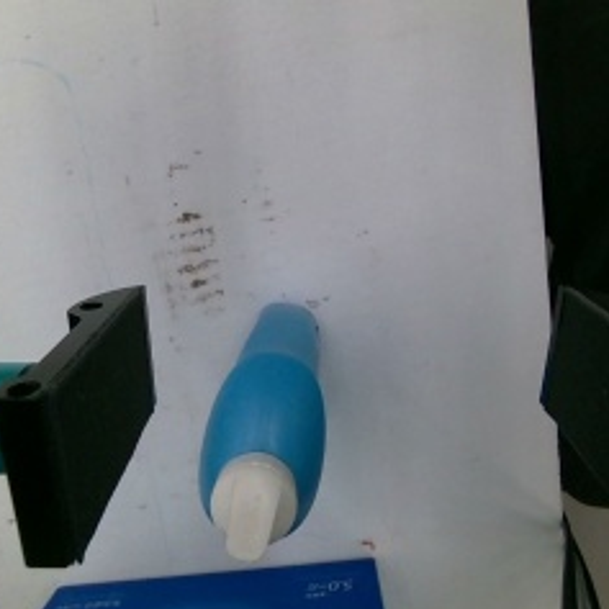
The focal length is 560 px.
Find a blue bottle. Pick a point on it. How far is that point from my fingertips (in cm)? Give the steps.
Where the fingertips would meet: at (348, 345), depth: about 11.4 cm
Blue bottle: at (265, 440), depth: about 22.4 cm
Ahead = object depth - fingertip depth = 22.4 - 11.4 = 11.0 cm
Right of the fingertips: about -2.4 cm
Down from the fingertips: about 4.6 cm
Straight-line distance = sqrt(ahead^2 + right^2 + down^2) = sqrt(11.0^2 + (-2.4)^2 + 4.6^2) = 12.2 cm
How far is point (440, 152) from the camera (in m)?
0.371
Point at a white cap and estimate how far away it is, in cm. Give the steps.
Position in the image: (253, 499)
Opposite edges: (225, 531), (287, 469)
Apparent span = sqrt((287 - 225)^2 + (531 - 469)^2) = 88 px
Actual span: about 3.2 cm
Depth = focal length * actual span / apparent span = 560 * 3.2 / 88 = 20.4 cm
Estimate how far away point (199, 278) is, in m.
0.388
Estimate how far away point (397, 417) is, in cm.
40.3
